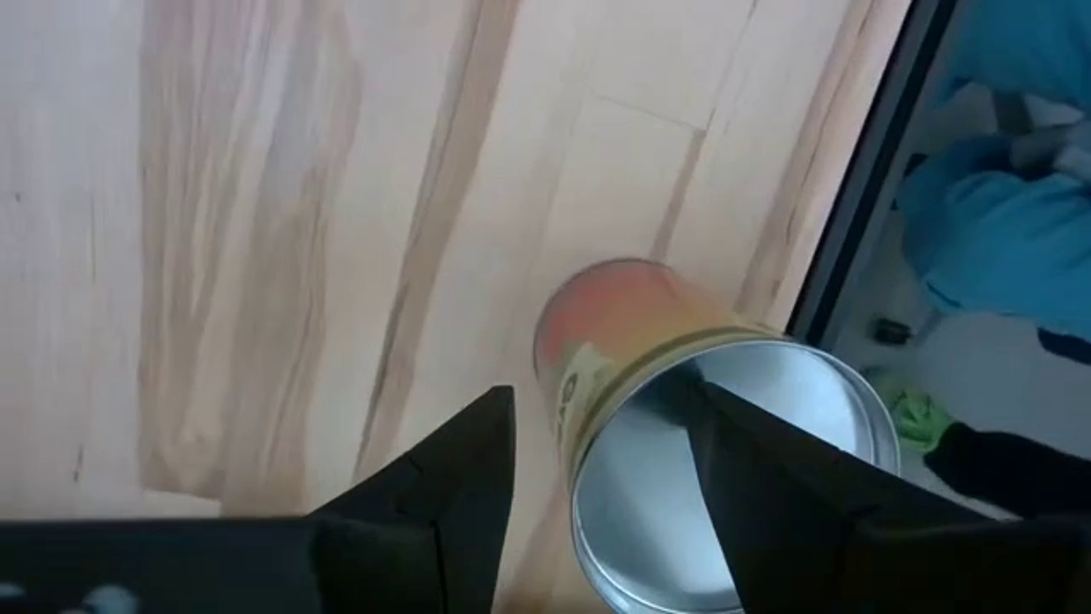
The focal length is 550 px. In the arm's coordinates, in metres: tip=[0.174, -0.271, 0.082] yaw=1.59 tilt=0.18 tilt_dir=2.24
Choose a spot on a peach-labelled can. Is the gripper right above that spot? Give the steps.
Peach-labelled can: at (623, 341)
Where the gripper would land: (601, 408)
Gap right in the image: about 0.007 m
Gap up in the image: about 0.011 m
Image right, in the arm's axes = (cos(yaw), sin(yaw)) = (cos(1.59), sin(1.59)) = (-0.019, 1.000)
Image up, in the arm's axes = (-sin(yaw), cos(yaw)) = (-1.000, -0.019)
Move = gap right * image right + gap up * image up = 0.007 * (-0.019, 1.000) + 0.011 * (-1.000, -0.019) = (-0.011, 0.007) m
New position = tip + move = (0.174, -0.271) + (-0.011, 0.007) = (0.163, -0.264) m
Length of the move = sqrt((-0.011)^2 + 0.007^2) = 0.013 m
Lined up (within 0.02 m)? 0.013 < 0.02, so yes
